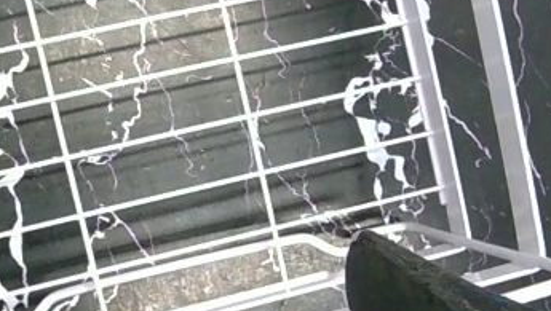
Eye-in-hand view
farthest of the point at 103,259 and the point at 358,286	The point at 103,259.
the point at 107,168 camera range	343 mm.
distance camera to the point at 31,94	330 mm.
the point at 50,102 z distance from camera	333 mm.
